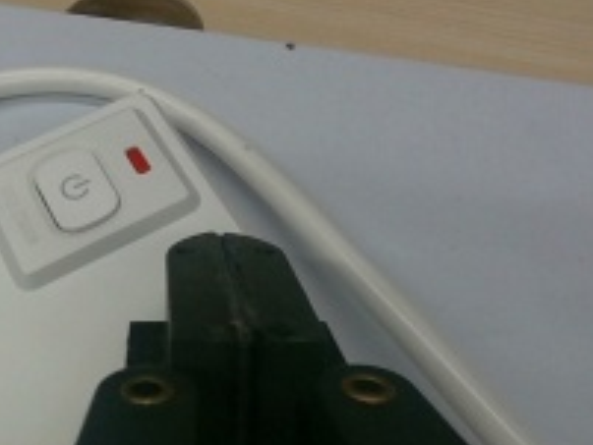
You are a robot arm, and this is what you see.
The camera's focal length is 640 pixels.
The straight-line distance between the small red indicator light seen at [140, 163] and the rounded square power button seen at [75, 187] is 14 mm.
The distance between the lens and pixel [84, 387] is 101 mm.
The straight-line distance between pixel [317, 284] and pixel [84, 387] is 58 mm.
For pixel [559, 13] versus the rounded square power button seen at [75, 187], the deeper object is pixel [559, 13].
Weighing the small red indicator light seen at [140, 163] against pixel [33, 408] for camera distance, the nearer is pixel [33, 408].
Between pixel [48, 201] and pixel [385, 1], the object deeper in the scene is pixel [385, 1].
